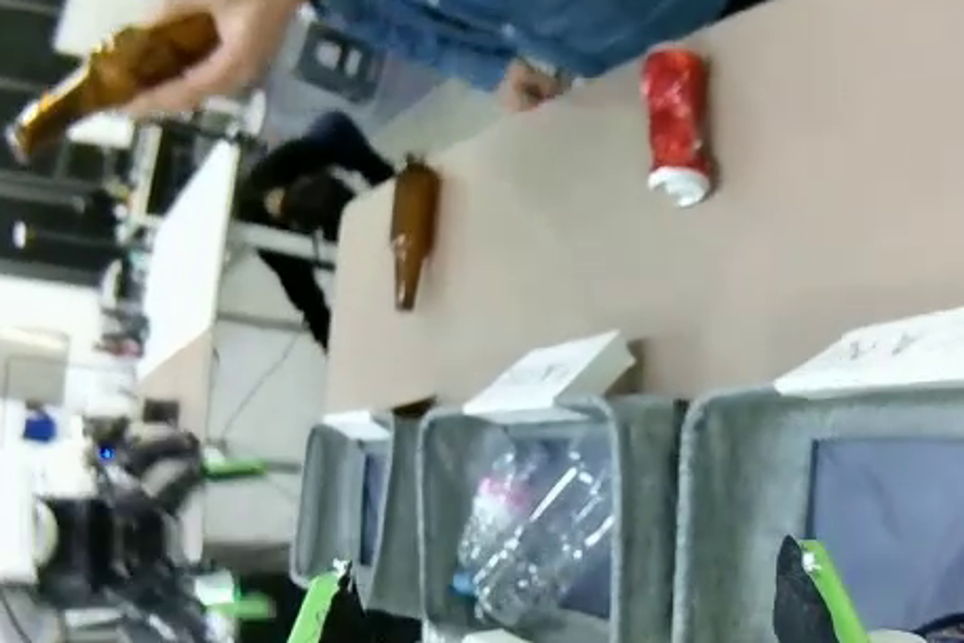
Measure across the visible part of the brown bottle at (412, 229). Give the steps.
Actual span: about 19.3 cm
Endpoints: (406, 308), (419, 159)
Span in pixels = sqrt((419 - 406)^2 + (308 - 159)^2) = 150 px
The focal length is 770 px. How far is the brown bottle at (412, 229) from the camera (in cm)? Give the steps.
Distance = focal length * actual span / span in pixels = 770 * 19.3 / 150 = 99.1 cm
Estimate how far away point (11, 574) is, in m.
0.383
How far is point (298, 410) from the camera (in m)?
3.079
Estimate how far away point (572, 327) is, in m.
0.736
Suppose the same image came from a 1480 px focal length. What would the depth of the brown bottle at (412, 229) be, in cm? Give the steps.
Distance = focal length * actual span / span in pixels = 1480 * 19.3 / 150 = 190.4 cm
